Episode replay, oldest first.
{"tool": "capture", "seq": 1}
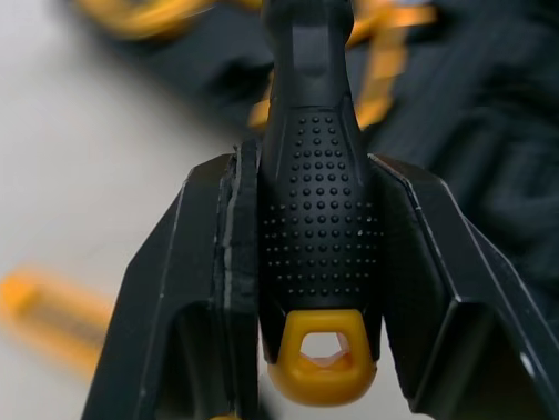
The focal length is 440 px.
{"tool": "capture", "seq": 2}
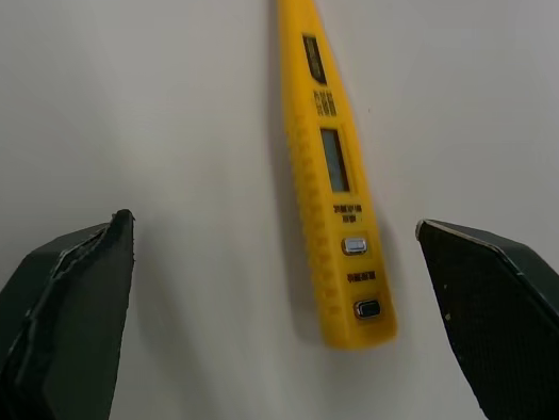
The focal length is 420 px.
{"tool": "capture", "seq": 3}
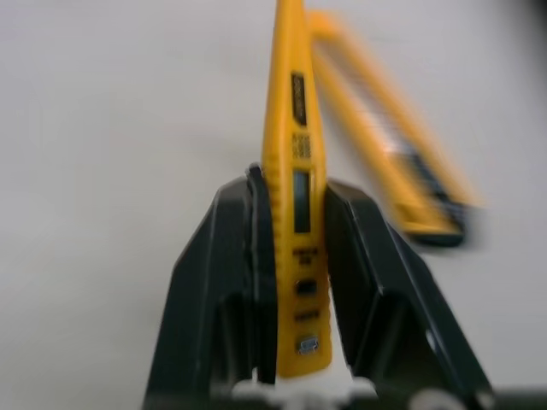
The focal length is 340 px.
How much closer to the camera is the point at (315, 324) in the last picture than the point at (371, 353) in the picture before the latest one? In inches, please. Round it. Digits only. 1
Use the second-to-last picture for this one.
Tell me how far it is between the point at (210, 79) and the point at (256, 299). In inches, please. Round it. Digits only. 2
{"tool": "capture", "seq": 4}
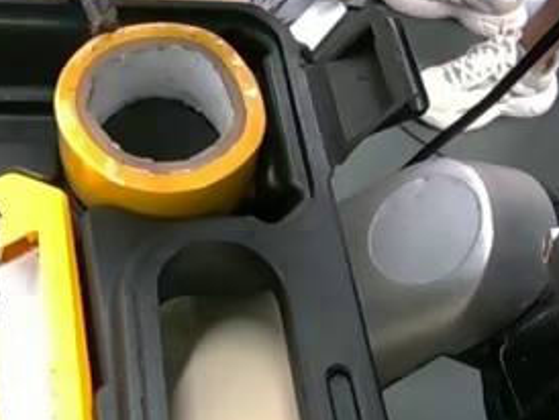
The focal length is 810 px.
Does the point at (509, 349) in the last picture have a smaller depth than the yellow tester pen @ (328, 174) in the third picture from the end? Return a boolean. False
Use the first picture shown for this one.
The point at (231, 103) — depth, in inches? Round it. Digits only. 8
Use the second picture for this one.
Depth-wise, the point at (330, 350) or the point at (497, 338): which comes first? point at (497, 338)
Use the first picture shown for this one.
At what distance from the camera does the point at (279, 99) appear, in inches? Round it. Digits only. 3
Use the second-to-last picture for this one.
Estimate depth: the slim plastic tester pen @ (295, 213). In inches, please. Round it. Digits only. 3
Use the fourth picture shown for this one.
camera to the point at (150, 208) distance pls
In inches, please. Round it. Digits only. 7
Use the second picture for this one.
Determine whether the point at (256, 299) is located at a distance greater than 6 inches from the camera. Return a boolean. False
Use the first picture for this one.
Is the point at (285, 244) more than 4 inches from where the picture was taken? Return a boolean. False
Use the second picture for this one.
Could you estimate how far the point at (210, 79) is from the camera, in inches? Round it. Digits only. 4
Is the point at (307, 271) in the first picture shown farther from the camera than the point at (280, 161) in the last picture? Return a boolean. False
